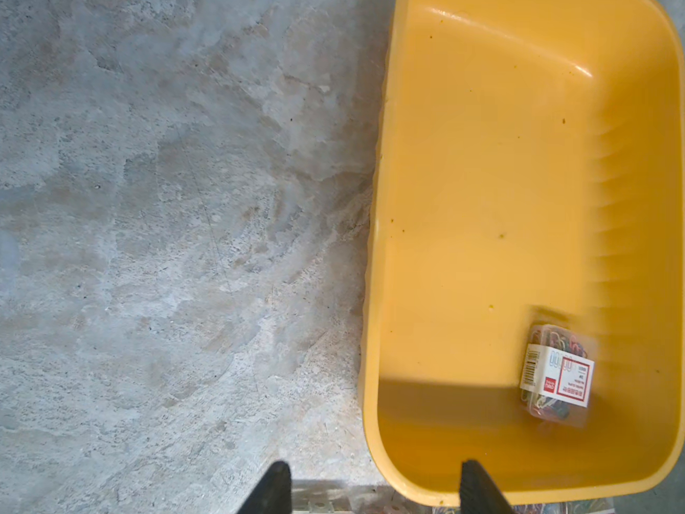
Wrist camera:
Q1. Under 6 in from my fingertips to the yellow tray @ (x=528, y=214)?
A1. no

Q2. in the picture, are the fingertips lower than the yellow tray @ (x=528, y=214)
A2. yes

